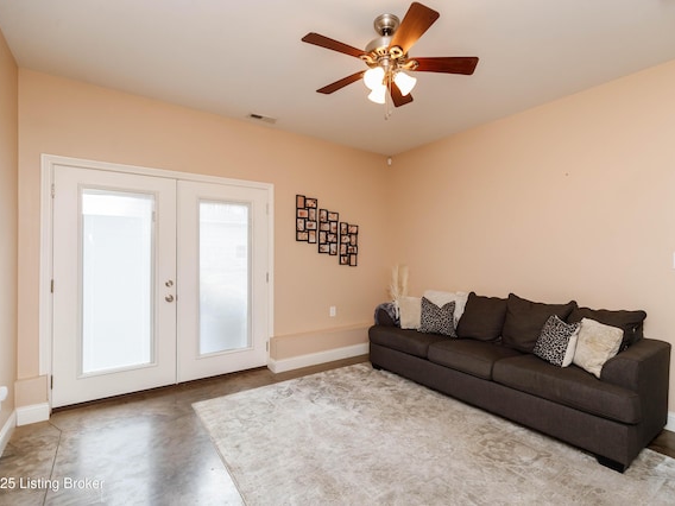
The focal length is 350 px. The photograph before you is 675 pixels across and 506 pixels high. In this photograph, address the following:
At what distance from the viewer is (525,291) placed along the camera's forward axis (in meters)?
3.51

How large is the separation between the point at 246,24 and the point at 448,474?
3.08 m

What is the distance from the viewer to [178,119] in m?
3.63

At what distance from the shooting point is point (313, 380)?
3687mm

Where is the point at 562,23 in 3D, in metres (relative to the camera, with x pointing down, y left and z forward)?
(-1.46, -1.44, 2.19)

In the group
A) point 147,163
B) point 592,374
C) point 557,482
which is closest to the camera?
point 557,482

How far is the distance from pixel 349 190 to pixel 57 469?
12.7 ft

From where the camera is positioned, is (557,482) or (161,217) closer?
(557,482)

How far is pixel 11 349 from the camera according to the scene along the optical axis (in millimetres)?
2760

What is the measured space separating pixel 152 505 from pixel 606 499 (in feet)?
7.87

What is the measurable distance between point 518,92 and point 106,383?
4.53 metres

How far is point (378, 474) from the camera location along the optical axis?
2094 mm

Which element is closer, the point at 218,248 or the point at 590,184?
the point at 590,184

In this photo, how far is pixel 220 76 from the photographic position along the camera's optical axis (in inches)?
118

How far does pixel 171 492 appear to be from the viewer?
1995 mm

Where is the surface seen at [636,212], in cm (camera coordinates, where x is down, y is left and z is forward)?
(-33, -241, 273)

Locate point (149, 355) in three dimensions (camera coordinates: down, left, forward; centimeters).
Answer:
(99, 180, 348)

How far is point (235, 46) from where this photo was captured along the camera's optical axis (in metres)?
2.58

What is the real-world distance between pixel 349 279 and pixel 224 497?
316 centimetres

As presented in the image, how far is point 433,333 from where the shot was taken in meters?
3.67

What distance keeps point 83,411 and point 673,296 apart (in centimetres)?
476

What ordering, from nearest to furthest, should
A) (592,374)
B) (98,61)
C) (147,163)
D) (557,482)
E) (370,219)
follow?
1. (557,482)
2. (592,374)
3. (98,61)
4. (147,163)
5. (370,219)
